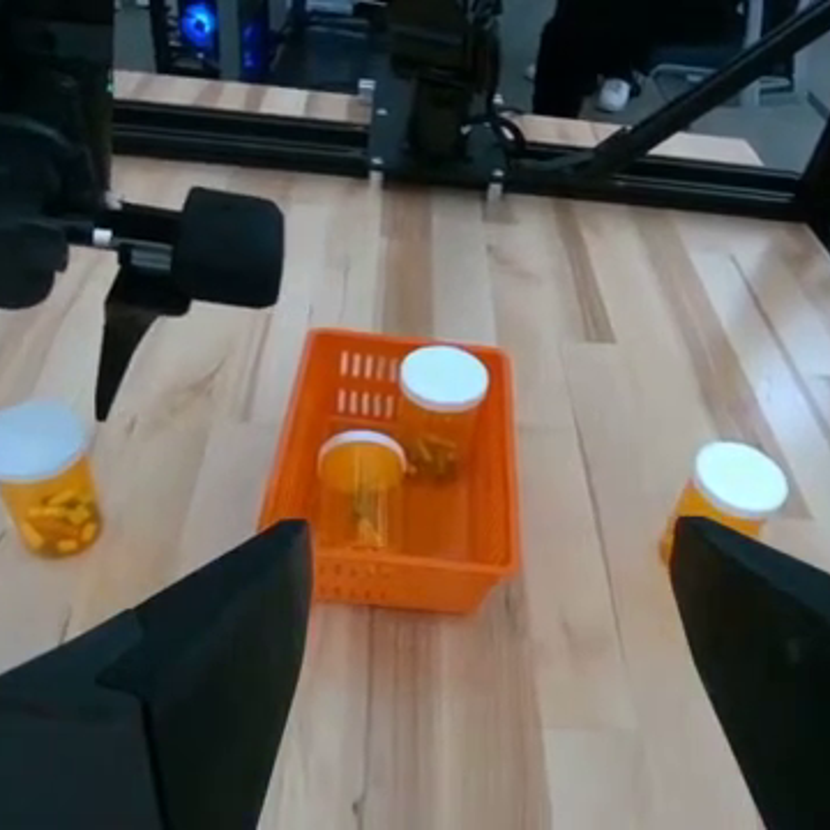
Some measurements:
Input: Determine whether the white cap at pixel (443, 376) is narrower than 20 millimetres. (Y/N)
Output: N
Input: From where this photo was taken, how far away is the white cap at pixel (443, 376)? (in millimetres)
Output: 383
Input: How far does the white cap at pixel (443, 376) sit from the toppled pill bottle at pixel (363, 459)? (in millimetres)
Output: 59
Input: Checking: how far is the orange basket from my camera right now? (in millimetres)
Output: 421
